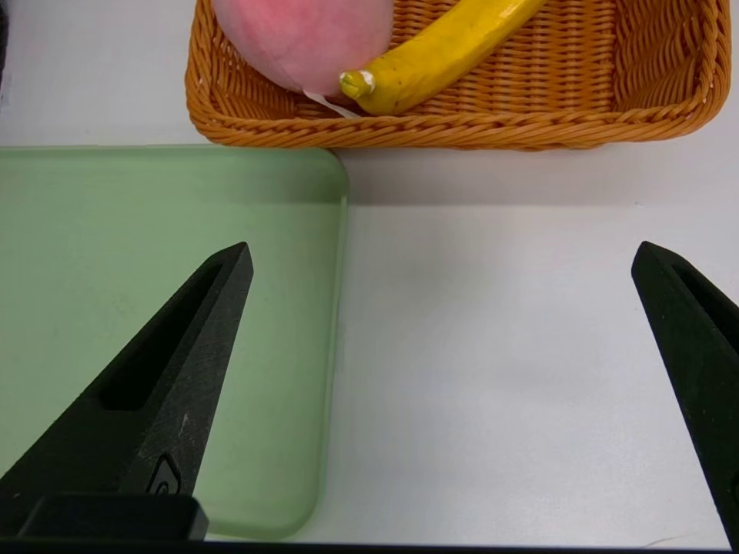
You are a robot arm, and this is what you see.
> whether the light green tray at (55, 270) is farther from the viewer than the banana at (439, 54)
A: Yes
B: No
A
> What distance is pixel (311, 89) from the camera at?
A: 300 mm
B: 482 mm
C: 116 mm
D: 187 mm
A
> Work out how far pixel (259, 334) is from the camera's viewpoint.
A: 353 mm
B: 95 mm
C: 183 mm
A
> Tell me how far into the scene pixel (379, 89) sits, measured from the camera.
A: 286 mm
B: 138 mm
C: 67 mm
D: 590 mm
A
> Farther one, pixel (55, 195) or pixel (408, 72)?
A: pixel (408, 72)
B: pixel (55, 195)
B
> What depth does the camera see pixel (15, 42) at?
A: 450 mm
B: 695 mm
C: 1074 mm
D: 292 mm
A
